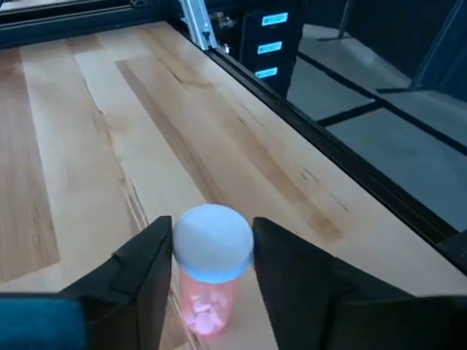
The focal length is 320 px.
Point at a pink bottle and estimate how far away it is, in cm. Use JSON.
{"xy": [213, 237], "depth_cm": 9.8}
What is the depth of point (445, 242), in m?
0.16
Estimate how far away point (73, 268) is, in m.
0.16
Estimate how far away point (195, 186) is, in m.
0.20
